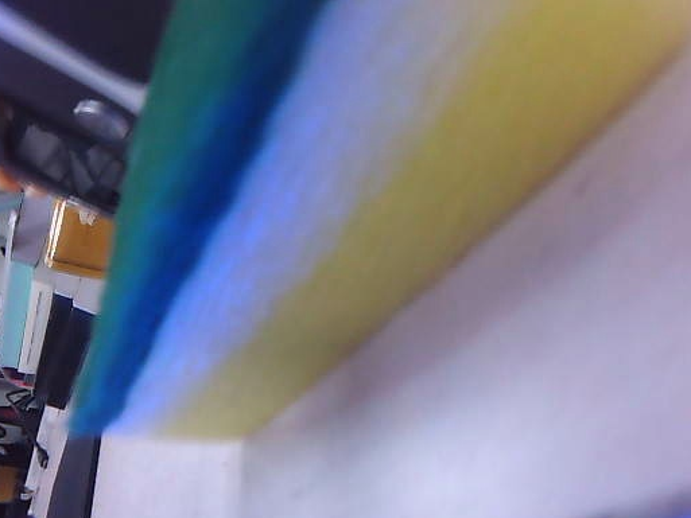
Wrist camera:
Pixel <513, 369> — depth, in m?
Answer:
0.055m.
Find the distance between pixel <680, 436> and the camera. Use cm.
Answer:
4.0cm.
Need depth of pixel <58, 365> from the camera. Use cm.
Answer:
Roughly 71.7cm.
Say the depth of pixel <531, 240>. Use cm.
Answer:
Roughly 5.7cm.
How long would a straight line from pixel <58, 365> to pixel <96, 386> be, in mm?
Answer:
Around 707mm.
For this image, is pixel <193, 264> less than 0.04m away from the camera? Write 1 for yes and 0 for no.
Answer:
0
